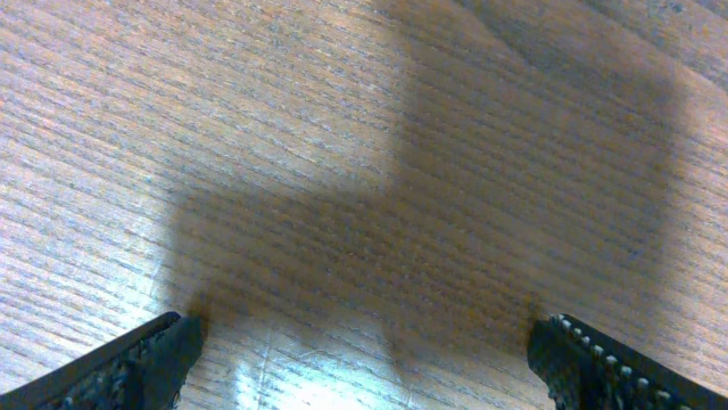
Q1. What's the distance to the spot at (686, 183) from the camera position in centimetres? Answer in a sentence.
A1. In this image, the depth of the spot at (686, 183) is roughly 9.9 centimeters.

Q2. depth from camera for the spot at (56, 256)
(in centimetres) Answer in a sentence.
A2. From where the picture was taken, the spot at (56, 256) is about 9.5 centimeters away.

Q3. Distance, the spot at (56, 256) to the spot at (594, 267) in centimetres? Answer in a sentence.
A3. A string stretched from the spot at (56, 256) to the spot at (594, 267) would measure 14.3 centimeters.

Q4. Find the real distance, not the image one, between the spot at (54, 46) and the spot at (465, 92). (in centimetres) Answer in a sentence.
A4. distance from the spot at (54, 46) to the spot at (465, 92) is roughly 10.5 centimeters

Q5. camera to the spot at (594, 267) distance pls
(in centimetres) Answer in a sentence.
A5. The spot at (594, 267) has a depth from the camera of 10.0 centimeters.

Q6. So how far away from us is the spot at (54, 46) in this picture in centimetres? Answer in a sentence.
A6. By my estimate, the spot at (54, 46) is 9.2 centimeters from the camera.

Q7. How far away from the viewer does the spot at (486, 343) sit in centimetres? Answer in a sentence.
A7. From where the picture was taken, the spot at (486, 343) is about 10.0 centimeters away.

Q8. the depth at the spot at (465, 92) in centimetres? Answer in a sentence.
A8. In this image, the depth of the spot at (465, 92) is roughly 9.6 centimeters.

